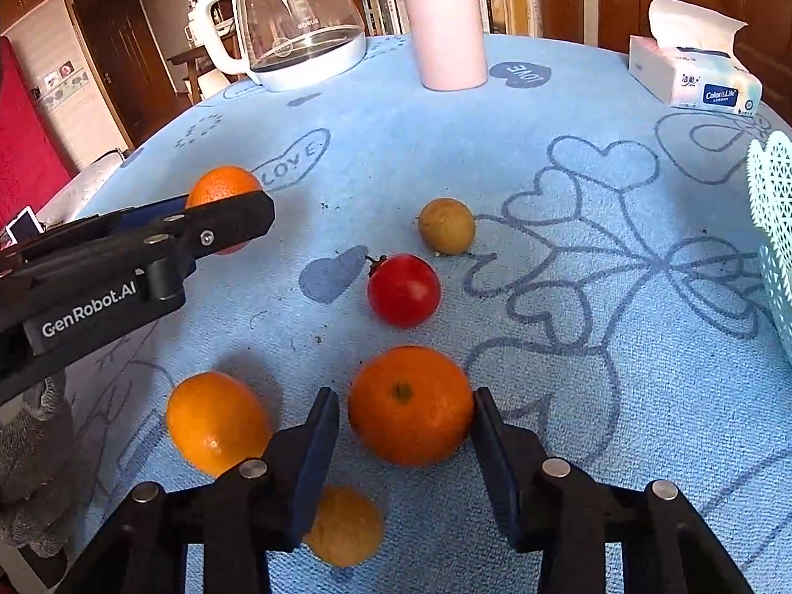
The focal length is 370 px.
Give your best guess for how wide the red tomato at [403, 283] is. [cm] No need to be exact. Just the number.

3

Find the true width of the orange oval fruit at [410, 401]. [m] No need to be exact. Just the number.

0.04

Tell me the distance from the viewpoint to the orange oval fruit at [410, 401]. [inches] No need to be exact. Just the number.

4

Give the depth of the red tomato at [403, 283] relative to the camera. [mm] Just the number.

141

